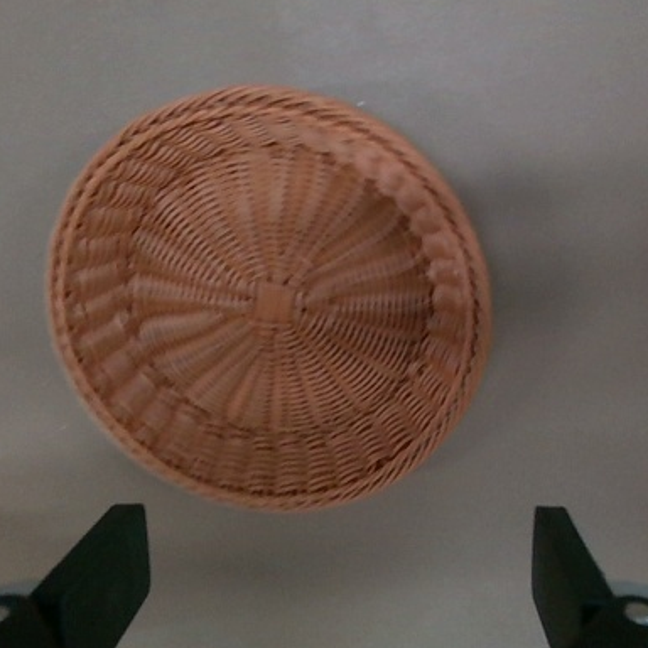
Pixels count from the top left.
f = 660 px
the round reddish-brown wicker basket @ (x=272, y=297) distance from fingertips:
0.324m
